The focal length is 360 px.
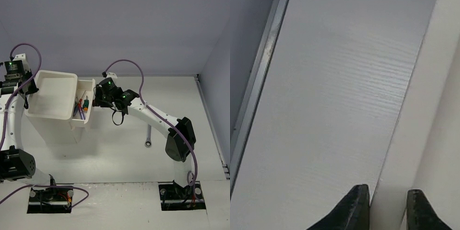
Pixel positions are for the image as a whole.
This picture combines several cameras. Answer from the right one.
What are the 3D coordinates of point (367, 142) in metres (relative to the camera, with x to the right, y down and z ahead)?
(0.026, 0.033, 0.421)

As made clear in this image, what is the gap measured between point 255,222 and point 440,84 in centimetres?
35.3

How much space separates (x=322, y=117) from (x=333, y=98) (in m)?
0.026

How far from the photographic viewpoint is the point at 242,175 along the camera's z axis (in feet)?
1.436

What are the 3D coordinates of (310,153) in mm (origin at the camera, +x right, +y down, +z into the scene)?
(-39, 46, 429)

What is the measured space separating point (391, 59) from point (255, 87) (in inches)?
6.47

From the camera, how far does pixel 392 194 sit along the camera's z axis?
0.133 metres

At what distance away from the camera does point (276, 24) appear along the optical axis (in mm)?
459

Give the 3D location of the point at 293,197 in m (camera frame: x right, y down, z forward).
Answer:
(-0.059, 0.096, 0.426)

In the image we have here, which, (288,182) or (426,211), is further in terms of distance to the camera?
(288,182)

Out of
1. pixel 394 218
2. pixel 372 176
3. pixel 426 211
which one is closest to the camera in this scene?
pixel 426 211

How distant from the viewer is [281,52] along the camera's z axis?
1.475ft

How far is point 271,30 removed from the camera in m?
0.460

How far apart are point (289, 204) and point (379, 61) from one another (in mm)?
197

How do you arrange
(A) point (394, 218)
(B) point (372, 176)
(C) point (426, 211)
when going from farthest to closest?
(B) point (372, 176), (A) point (394, 218), (C) point (426, 211)

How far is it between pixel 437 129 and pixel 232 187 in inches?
13.59

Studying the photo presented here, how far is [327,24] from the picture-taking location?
44.5cm

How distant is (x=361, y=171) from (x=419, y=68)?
0.961 feet

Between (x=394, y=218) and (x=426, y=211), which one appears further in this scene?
(x=394, y=218)

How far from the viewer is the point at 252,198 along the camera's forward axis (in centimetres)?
43.2

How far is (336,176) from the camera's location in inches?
16.57

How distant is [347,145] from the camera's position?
0.424 meters

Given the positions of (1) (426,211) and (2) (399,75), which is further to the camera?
(2) (399,75)
